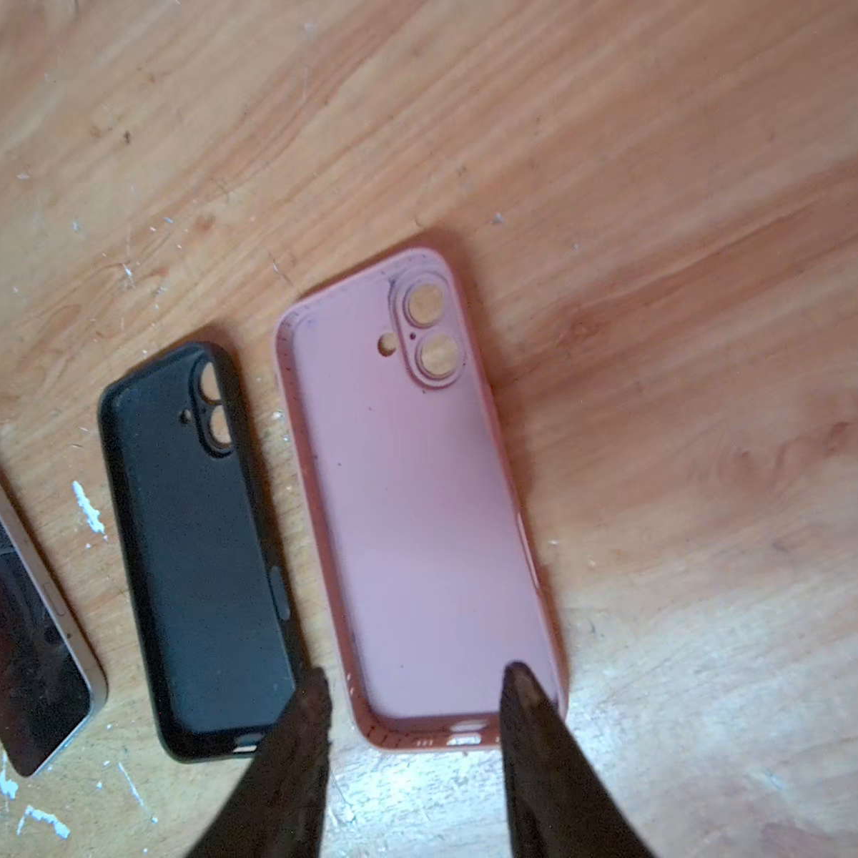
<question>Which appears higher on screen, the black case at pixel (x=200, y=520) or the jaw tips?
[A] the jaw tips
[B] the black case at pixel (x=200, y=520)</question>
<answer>B</answer>
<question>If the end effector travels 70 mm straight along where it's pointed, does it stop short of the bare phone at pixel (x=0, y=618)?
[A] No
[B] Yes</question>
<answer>B</answer>
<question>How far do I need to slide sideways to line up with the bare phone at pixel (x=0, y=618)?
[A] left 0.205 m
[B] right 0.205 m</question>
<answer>A</answer>
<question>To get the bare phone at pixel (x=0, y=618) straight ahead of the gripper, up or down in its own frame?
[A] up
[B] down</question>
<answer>B</answer>
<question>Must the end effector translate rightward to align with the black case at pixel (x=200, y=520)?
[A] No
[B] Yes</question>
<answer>A</answer>
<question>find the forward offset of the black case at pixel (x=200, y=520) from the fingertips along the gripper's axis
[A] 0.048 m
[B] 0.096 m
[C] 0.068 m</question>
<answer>B</answer>
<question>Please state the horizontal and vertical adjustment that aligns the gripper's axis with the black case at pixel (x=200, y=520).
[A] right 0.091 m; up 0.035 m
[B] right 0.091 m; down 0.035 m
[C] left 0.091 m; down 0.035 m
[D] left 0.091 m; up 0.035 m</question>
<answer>C</answer>
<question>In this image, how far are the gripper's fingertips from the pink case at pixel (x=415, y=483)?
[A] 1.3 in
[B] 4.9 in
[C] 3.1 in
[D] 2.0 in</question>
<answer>C</answer>
